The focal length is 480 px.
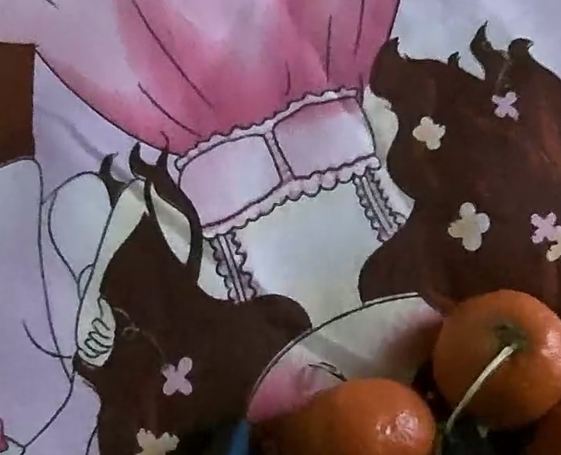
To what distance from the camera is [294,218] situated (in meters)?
0.140

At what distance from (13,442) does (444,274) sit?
5.55 inches

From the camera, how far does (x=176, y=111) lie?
0.150 meters

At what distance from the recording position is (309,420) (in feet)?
0.349

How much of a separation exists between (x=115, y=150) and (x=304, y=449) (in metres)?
0.105

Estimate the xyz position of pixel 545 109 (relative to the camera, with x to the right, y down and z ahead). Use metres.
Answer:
(0.089, -0.044, 0.145)

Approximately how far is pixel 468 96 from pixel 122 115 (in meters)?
0.113

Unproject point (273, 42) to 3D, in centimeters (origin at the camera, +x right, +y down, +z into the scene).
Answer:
(-0.4, -6.3, 15.7)

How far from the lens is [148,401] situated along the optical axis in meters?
0.125

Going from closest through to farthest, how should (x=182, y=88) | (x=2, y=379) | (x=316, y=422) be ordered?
(x=316, y=422) < (x=2, y=379) < (x=182, y=88)

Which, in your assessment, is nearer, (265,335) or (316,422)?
(316,422)

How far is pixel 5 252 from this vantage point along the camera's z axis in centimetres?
13.8

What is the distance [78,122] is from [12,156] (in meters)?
0.027

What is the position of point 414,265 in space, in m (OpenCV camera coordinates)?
(0.039, 0.011, 0.136)

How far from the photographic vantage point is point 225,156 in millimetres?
145

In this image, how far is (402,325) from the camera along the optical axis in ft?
0.433

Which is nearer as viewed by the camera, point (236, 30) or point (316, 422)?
point (316, 422)

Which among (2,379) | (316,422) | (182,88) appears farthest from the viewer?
(182,88)

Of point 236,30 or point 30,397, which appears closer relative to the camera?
point 30,397

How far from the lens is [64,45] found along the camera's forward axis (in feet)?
0.532

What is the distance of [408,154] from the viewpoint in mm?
144

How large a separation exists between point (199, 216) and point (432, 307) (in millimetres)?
72

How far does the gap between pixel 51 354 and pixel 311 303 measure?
0.258ft
